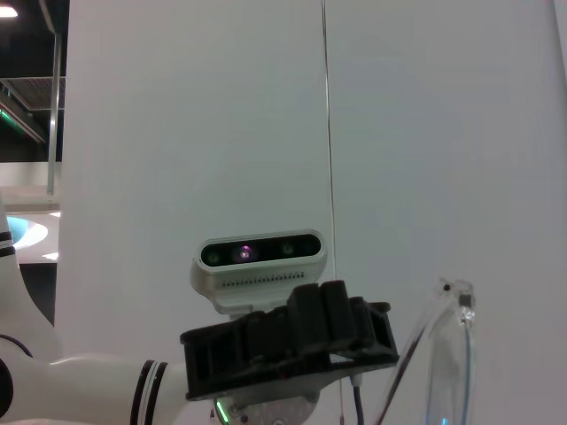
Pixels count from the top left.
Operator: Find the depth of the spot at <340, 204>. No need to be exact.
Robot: The distance from the camera to the spot at <340, 204> is 0.76 m.
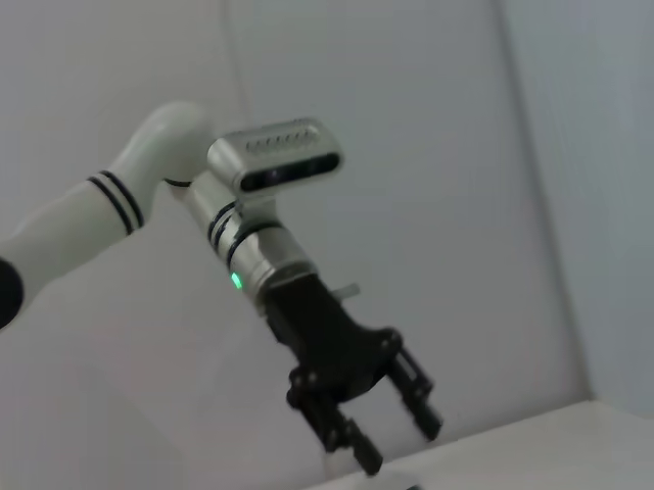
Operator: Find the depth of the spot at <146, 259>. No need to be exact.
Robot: The distance from the camera to the spot at <146, 259> is 0.76 m.
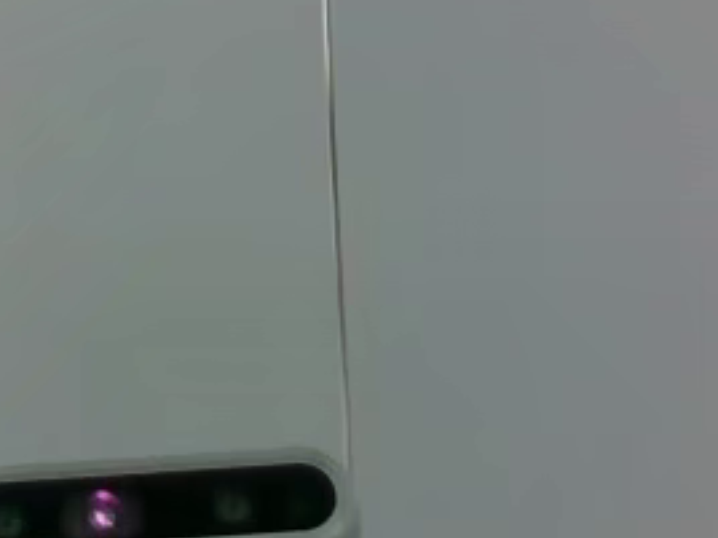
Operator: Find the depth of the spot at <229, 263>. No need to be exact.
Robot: The distance from the camera to the spot at <229, 263> is 0.77 m.
